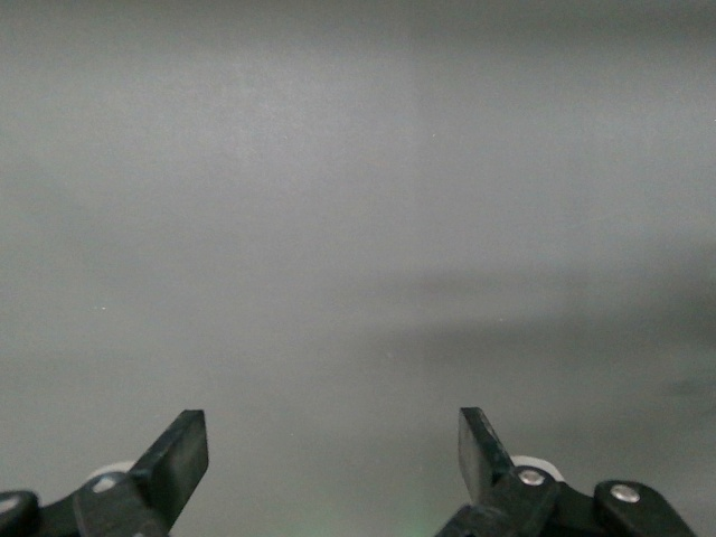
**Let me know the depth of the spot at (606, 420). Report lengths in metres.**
Looks like 0.616 m.

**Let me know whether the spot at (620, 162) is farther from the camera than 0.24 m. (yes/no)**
yes

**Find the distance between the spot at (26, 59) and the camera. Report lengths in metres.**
Estimated at 0.513 m.

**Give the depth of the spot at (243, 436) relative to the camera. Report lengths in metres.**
Roughly 0.622 m.

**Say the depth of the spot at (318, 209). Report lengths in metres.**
Roughly 0.552 m.

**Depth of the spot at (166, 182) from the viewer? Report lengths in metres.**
Close to 0.545 m.

